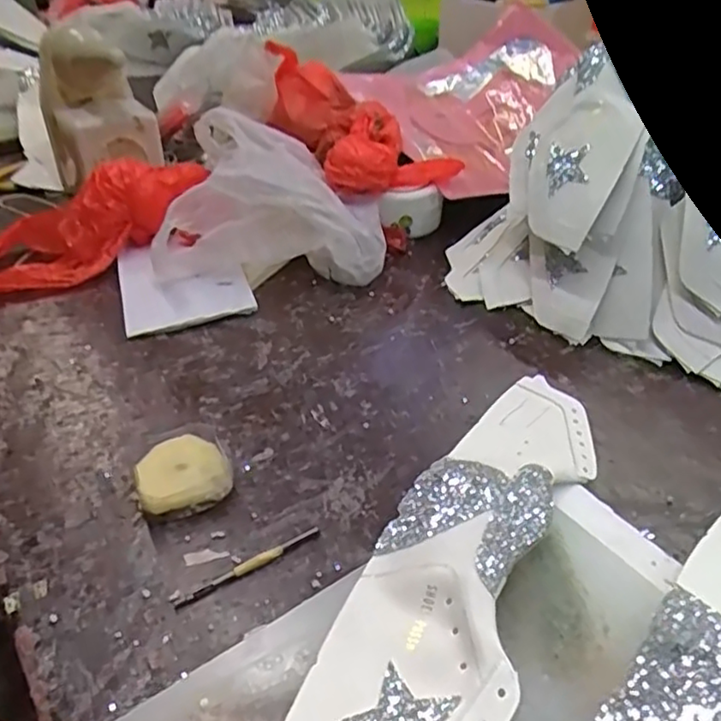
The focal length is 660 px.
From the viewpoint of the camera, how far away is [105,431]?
525 mm

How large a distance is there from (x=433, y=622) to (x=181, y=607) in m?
0.163

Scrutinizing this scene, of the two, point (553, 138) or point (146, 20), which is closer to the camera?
point (553, 138)

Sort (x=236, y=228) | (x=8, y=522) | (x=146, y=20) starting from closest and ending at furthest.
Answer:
(x=8, y=522) → (x=236, y=228) → (x=146, y=20)

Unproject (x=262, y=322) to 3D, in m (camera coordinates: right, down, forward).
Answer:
(-0.096, -0.037, 0.648)

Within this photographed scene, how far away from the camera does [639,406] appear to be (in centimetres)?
54.3

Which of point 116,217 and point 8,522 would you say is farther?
point 116,217

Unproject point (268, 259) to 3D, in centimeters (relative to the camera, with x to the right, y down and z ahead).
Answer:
(-9.7, -10.7, 69.1)

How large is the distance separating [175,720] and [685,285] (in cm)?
51.6

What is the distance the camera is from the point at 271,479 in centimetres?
48.3

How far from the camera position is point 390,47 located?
105.0 cm

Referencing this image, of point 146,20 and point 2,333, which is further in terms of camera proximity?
point 146,20

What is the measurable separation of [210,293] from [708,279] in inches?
18.48

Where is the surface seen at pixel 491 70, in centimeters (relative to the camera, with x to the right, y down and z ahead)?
(19.0, -42.2, 95.8)

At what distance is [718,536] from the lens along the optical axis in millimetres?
412

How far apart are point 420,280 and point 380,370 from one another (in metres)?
0.167

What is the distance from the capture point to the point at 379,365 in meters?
0.592

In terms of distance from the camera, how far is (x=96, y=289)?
2.300 feet

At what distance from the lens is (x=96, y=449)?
0.509m

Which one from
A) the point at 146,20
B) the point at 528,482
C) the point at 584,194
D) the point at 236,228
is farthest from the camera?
the point at 146,20

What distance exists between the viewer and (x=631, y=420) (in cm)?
52.8

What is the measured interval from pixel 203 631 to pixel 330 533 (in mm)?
101

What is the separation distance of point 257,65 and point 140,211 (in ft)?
0.867
